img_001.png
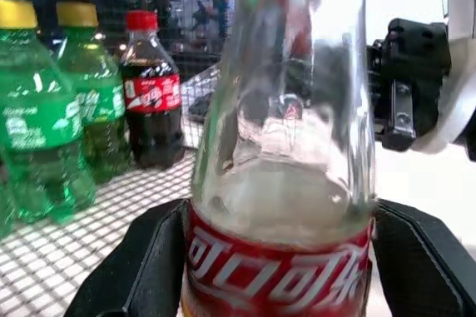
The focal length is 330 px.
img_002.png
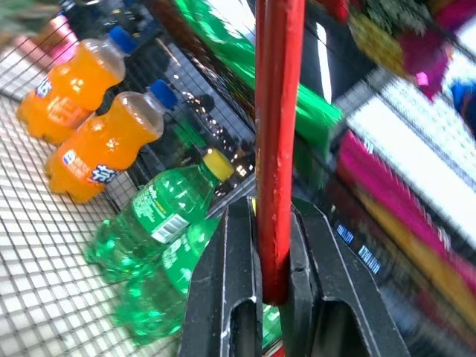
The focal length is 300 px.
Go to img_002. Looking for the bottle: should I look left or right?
Left.
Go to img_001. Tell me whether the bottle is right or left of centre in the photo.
Left.
